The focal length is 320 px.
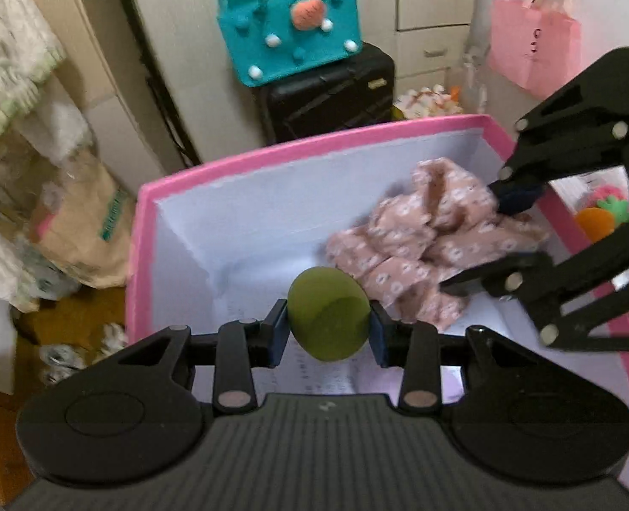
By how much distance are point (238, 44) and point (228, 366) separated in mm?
641

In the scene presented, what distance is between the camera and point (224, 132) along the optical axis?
2.904 feet

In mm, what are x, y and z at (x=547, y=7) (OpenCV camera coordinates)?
(633, -662, 473)

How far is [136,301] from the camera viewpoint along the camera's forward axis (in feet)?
0.378

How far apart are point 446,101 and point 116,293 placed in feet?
4.562

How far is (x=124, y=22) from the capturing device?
0.657m

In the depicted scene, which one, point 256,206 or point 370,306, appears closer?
point 370,306

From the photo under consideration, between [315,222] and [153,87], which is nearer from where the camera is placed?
[315,222]

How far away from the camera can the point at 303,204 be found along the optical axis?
0.620 feet

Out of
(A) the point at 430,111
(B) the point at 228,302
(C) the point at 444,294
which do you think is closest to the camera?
(C) the point at 444,294

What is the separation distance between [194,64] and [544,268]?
856 mm

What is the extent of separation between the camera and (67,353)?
2.746ft

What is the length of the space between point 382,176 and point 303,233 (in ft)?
0.216

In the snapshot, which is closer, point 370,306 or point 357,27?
point 370,306

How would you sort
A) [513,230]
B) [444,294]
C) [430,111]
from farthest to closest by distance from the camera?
[430,111], [444,294], [513,230]

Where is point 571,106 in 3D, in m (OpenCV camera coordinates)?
(0.116, -0.065, 0.095)

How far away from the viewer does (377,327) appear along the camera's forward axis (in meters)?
0.120

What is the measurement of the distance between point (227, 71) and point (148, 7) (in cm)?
29.7

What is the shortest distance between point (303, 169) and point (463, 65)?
1.125m

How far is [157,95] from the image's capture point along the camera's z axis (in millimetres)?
878

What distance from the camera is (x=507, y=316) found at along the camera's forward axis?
0.189 meters

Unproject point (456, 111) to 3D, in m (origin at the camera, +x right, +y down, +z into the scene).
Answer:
(0.522, -0.524, 0.998)

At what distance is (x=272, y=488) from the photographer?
1.49 inches
